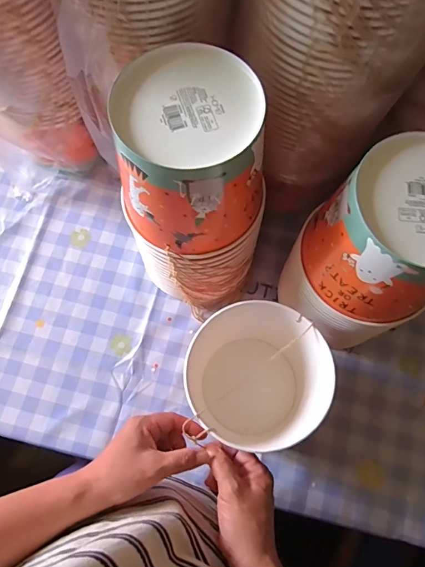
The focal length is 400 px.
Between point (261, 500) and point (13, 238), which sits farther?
point (13, 238)

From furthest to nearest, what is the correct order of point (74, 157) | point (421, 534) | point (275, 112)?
point (74, 157), point (421, 534), point (275, 112)

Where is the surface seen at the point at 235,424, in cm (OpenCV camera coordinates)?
(3.3, 20.0, 55.7)

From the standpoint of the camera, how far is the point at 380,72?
0.343 meters

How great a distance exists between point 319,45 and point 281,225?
340mm

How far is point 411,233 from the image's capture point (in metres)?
0.335

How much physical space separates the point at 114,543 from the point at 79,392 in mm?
293

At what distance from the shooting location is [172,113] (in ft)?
1.143

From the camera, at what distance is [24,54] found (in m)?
0.448

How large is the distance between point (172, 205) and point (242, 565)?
33.5 cm

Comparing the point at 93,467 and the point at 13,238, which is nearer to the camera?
the point at 93,467

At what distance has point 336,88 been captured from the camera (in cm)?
36.6

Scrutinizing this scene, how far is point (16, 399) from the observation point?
557 mm

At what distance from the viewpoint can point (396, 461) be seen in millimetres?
534

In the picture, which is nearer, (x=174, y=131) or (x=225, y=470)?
(x=174, y=131)

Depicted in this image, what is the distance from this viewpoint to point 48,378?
1.866ft

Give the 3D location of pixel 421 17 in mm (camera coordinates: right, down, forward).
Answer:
(162, -206, 310)

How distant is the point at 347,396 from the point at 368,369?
5.2cm

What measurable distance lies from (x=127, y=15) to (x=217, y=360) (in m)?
0.415

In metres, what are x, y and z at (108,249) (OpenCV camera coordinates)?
(-0.166, -0.054, 0.637)

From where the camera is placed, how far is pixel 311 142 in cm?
43.7

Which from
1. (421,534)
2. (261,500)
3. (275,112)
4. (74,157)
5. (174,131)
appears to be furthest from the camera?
(74,157)

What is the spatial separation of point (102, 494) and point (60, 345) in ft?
0.882
